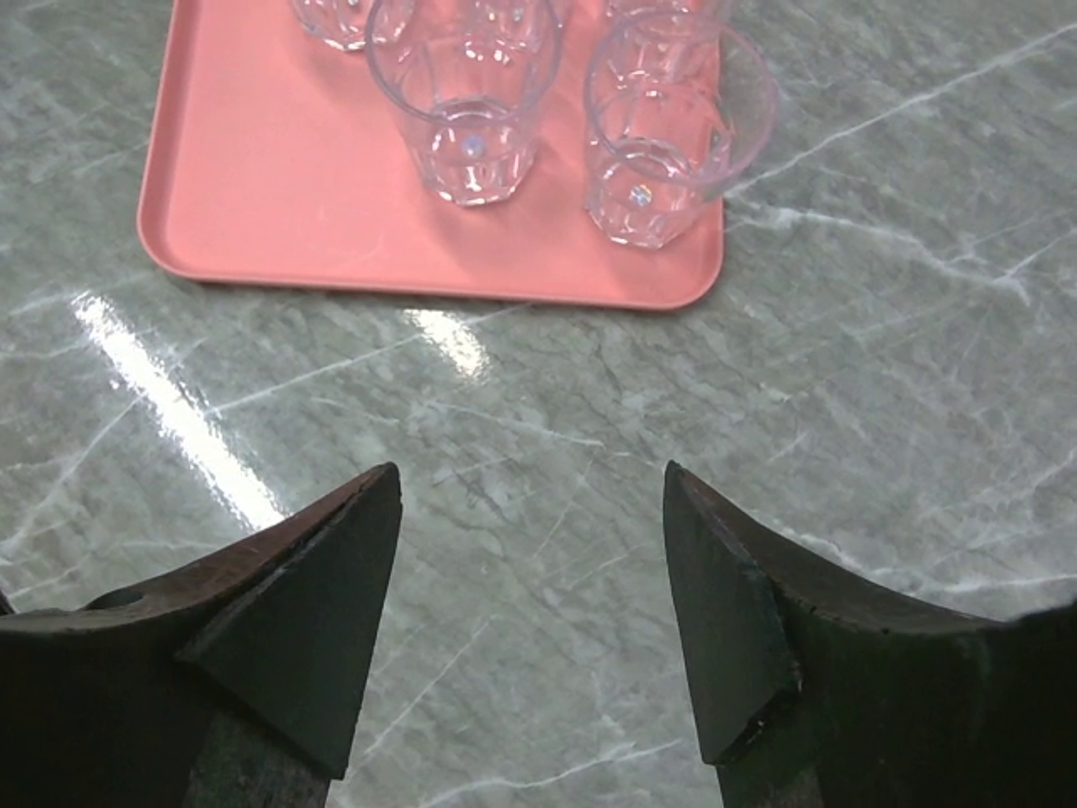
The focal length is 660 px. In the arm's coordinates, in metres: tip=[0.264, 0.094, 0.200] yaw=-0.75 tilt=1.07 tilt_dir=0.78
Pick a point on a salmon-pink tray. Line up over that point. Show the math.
Salmon-pink tray: pixel (281, 180)
Spot straight below the gripper: (519, 511)
Error right in the picture ≈ -0.132 m
Error up in the picture ≈ 0.177 m
Picture right, in the arm's axes = (cos(yaw), sin(yaw)) = (cos(-0.75), sin(-0.75)) = (0.732, -0.682)
Picture up, in the arm's axes = (-sin(yaw), cos(yaw)) = (0.682, 0.732)
Move = error right * picture right + error up * picture up = -0.132 * (0.732, -0.682) + 0.177 * (0.682, 0.732) = (0.024, 0.220) m
Target = tip + move = (0.264, 0.094) + (0.024, 0.220) = (0.288, 0.314) m
Length of the move = sqrt(0.024^2 + 0.220^2) = 0.221 m
Lined up already (within 0.02 m)? 0.221 >= 0.02, so no
